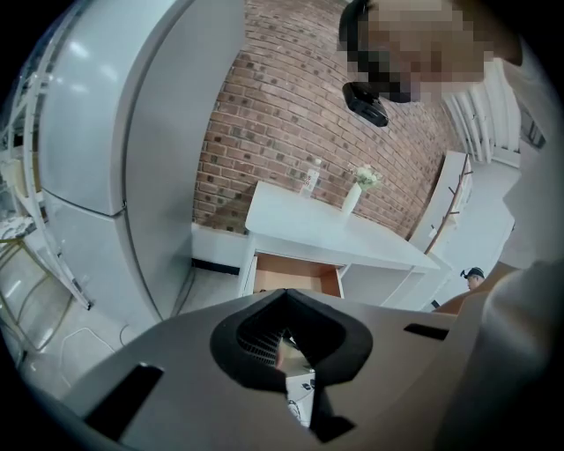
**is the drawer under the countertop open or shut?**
It's open, with its wood-coloured inside showing.

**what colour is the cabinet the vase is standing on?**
The cabinet is white.

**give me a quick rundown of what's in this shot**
A tilted fisheye view over a dark gripper shows a tall grey appliance like a fridge, a patterned wall, a cabinet with a vase on it, and a person with a blurred face at the top right.

**What's the as-the-crow-flies distance from the drawer located at (291, 274) to the brick wall located at (282, 107)?**
32.8 inches

**From where the camera stands, is the spot at (341, 160) or the drawer located at (291, 274) closer?**
the drawer located at (291, 274)

